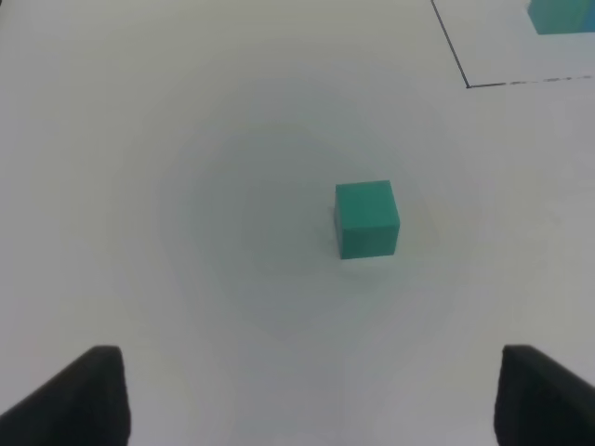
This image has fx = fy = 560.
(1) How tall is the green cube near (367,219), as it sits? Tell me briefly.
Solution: In this pose, the height of the green cube near (367,219) is 42 millimetres.
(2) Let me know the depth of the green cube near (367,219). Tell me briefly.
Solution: The green cube near (367,219) is at a depth of 394 millimetres.
